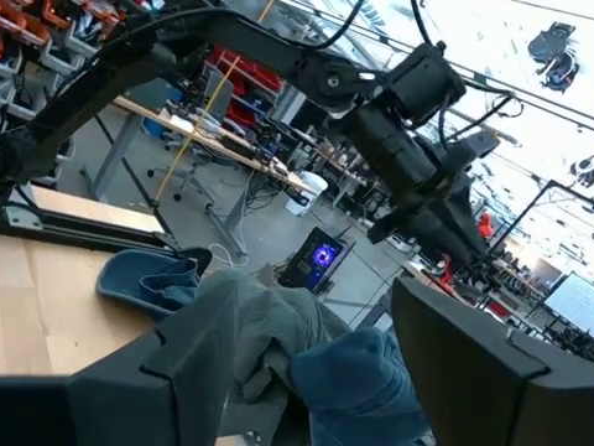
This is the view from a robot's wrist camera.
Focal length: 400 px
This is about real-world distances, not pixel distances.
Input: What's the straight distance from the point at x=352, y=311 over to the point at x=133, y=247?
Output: 127.2 in
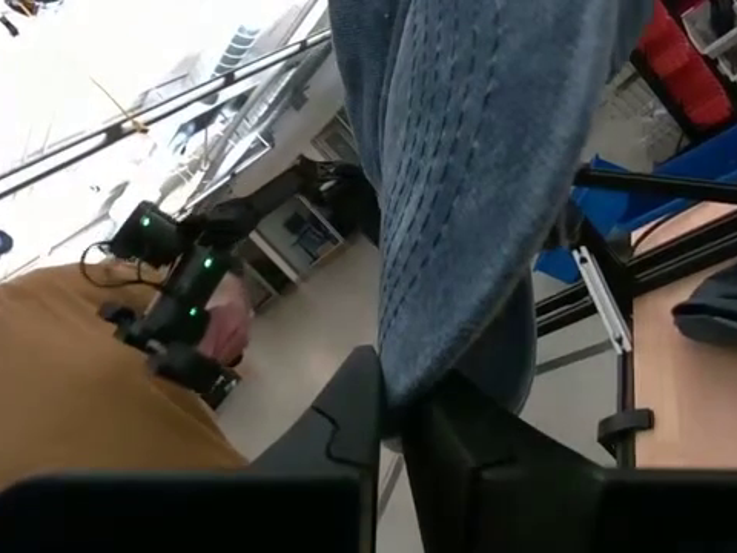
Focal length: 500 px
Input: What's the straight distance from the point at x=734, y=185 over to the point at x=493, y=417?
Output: 27.4 in
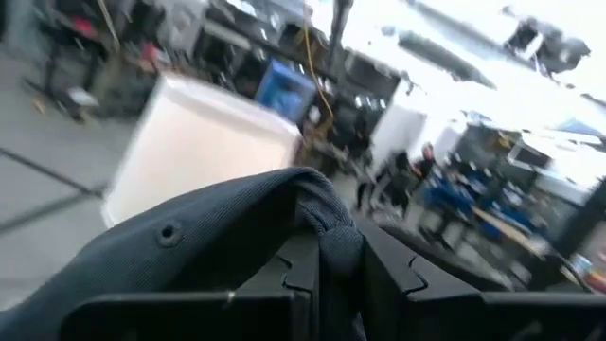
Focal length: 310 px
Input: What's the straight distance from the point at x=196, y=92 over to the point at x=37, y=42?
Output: 215.5 in
